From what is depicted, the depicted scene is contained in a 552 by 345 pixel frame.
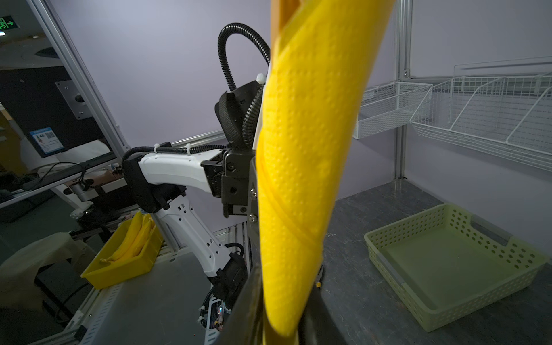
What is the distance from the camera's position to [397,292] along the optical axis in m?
0.47

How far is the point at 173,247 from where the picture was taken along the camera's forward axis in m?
0.79

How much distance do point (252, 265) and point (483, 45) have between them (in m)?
0.88

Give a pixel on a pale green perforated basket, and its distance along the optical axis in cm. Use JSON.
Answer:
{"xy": [448, 259], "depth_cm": 51.1}

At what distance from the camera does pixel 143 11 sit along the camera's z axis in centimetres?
53.9

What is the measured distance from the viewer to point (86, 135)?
670 mm

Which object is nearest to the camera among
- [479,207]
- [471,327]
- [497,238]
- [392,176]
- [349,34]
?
[349,34]

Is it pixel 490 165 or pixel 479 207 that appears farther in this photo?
pixel 479 207

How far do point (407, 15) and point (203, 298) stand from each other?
1.09 metres

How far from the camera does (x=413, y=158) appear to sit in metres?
0.81

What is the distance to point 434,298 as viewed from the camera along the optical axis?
17.56 inches

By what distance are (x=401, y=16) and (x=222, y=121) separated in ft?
2.55

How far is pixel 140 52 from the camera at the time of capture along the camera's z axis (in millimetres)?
569

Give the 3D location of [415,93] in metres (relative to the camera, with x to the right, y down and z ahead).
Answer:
(0.480, -0.240, 0.683)

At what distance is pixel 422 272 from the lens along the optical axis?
50.0 cm

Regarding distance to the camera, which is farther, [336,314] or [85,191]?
[85,191]

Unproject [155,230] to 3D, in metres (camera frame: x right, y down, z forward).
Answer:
(-0.516, 0.253, 0.806)

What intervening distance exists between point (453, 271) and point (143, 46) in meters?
1.02
